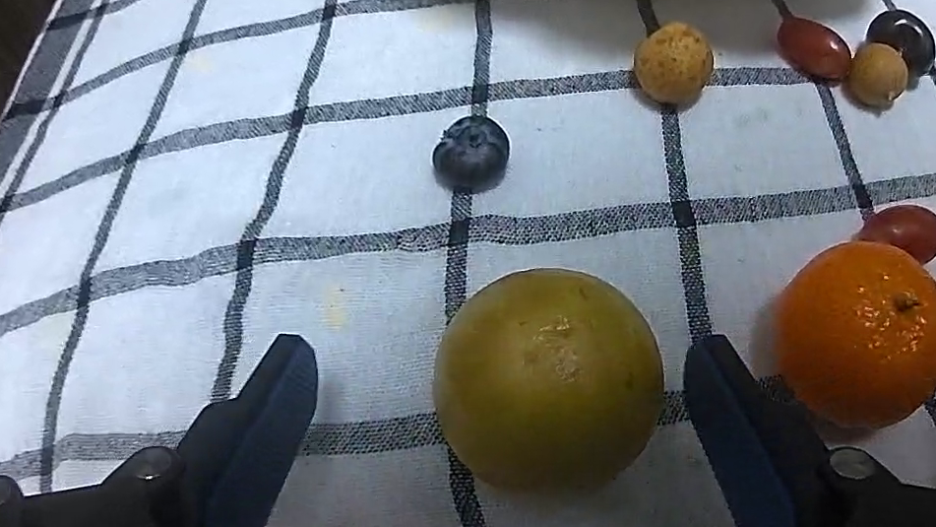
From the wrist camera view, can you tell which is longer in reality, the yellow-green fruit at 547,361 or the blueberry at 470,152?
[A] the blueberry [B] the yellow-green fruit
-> [B]
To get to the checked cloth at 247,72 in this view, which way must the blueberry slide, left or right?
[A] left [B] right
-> [A]
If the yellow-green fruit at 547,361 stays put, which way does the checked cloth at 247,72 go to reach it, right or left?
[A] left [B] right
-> [B]
